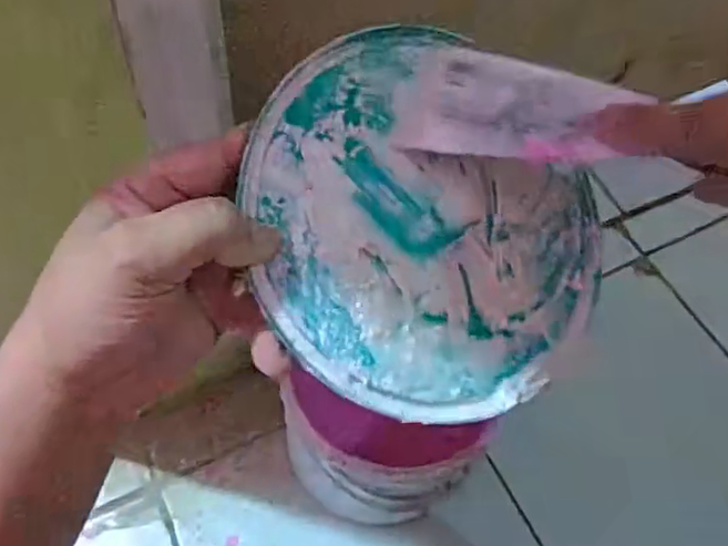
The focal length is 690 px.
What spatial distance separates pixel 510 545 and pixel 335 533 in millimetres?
160

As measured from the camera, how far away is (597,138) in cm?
24.7

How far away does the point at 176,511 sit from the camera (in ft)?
2.073

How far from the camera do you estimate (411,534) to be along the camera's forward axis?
64.9cm

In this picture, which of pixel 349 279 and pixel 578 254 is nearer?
pixel 349 279

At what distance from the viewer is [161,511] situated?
634 millimetres

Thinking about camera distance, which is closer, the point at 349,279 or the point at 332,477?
the point at 349,279

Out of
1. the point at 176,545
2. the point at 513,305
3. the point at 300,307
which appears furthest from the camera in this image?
the point at 176,545

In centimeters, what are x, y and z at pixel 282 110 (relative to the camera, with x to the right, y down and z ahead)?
(-3.2, -6.3, 26.2)

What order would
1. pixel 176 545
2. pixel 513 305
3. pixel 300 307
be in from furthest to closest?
1. pixel 176 545
2. pixel 513 305
3. pixel 300 307

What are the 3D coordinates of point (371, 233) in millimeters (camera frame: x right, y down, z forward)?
(3, -16, 266)

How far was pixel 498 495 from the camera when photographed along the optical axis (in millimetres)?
666

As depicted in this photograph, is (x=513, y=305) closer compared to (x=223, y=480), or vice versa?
(x=513, y=305)

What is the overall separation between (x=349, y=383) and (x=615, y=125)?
0.436 ft

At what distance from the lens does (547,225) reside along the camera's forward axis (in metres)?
0.300

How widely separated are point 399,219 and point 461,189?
0.103 feet

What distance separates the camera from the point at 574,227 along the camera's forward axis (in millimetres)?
304

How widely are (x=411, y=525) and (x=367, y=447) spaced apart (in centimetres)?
7.9

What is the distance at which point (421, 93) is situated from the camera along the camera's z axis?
28.2 cm

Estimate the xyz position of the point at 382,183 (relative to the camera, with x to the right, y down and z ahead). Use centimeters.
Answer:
(0.8, -3.6, 27.2)

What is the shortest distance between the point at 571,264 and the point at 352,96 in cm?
11.9

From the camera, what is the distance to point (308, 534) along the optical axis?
0.638 meters

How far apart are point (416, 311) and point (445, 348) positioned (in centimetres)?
1.9
